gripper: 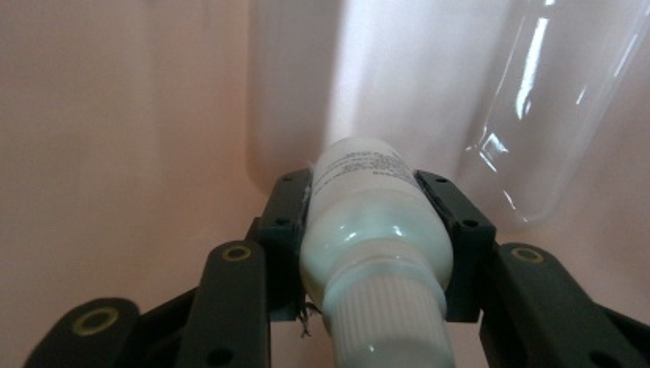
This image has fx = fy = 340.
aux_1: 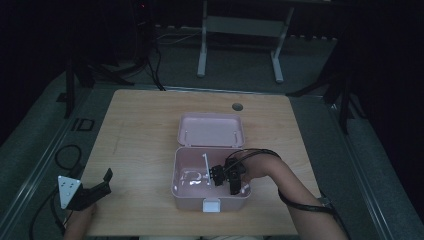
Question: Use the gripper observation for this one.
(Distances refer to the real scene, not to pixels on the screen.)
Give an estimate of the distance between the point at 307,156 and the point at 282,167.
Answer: The vector from the point at 307,156 to the point at 282,167 has a length of 1.3 centimetres.

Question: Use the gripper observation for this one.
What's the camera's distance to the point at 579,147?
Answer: The point at 579,147 is at a depth of 14.0 centimetres.

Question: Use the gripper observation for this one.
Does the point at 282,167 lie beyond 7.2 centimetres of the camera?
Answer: Yes

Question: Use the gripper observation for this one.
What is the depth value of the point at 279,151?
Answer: The distance from the camera to the point at 279,151 is 15.4 centimetres.

